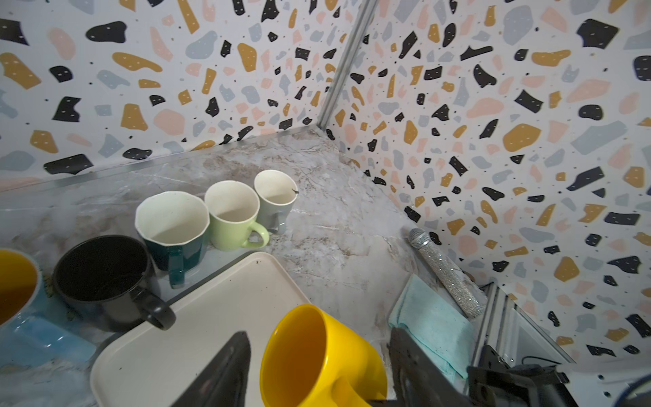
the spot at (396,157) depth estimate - 28.8 in.
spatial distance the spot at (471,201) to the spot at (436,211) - 3.9 in.
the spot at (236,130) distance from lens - 23.9 in.
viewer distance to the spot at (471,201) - 25.3 in.
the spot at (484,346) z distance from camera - 20.3 in.
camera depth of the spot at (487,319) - 22.7 in.
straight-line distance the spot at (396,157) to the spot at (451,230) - 10.6 in.
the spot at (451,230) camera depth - 27.7 in.
